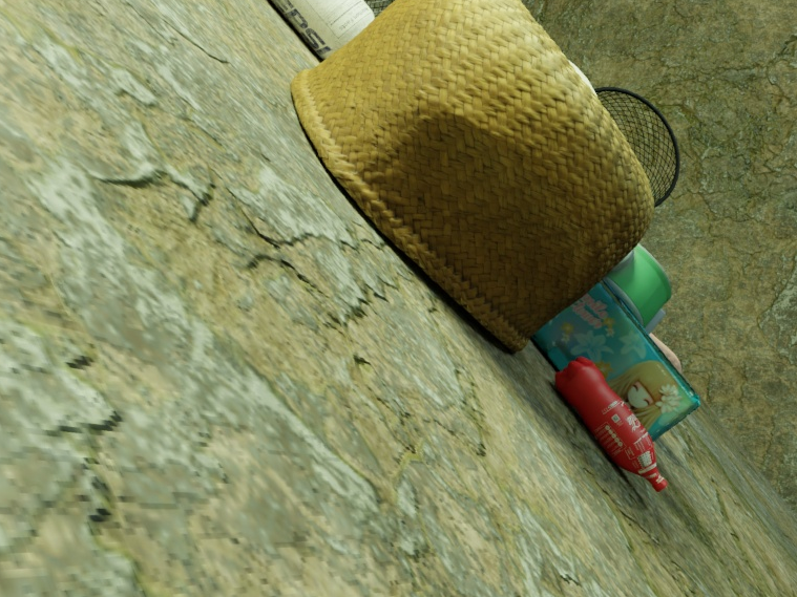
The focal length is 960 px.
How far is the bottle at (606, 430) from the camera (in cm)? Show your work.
Edges: (567, 365), (663, 489)
Real span ≈ 14.4 cm
Apparent span = √((663 - 567)² + (489 - 365)²) = 157 px
Distance = focal length × real span / apparent span = 960 × 14.4 / 157 = 88.1 cm
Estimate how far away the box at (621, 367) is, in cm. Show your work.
Edges: (566, 308), (667, 430)
Real span ≈ 16.1 cm
Apparent span = √((667 - 566)² + (430 - 308)²) = 158 px
Distance = focal length × real span / apparent span = 960 × 16.1 / 158 = 97.8 cm
